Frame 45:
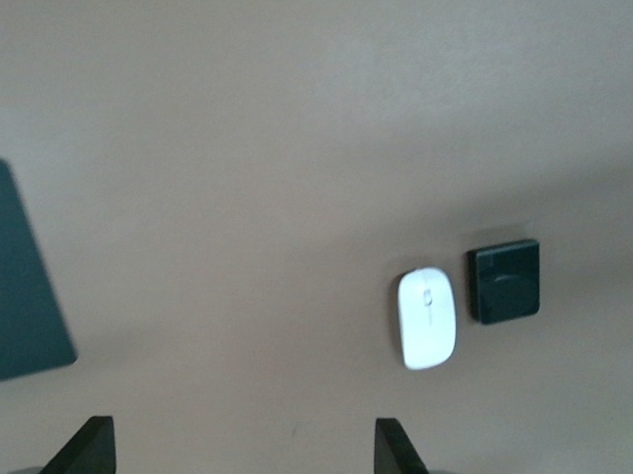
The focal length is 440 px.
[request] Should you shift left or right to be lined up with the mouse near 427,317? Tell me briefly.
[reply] The mouse near 427,317? right.
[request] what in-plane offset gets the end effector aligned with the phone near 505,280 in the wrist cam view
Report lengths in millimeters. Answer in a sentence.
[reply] Move 258 millimeters right and 29 millimeters up.
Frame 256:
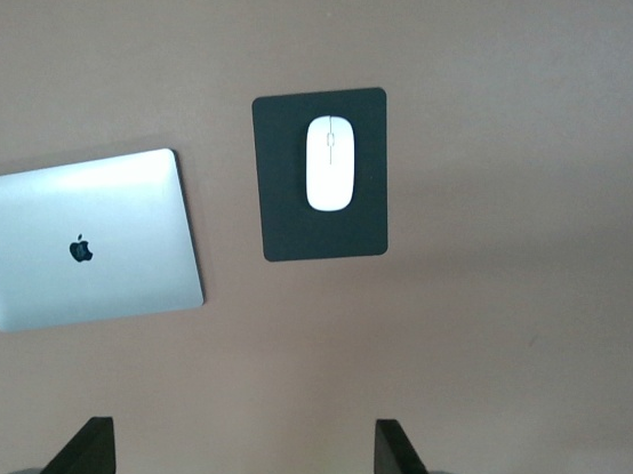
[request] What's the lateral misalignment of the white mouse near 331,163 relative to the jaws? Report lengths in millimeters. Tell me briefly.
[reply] Around 81 millimeters right.
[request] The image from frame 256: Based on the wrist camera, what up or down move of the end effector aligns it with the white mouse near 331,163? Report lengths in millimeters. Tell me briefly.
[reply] Target offset 163 millimeters up.
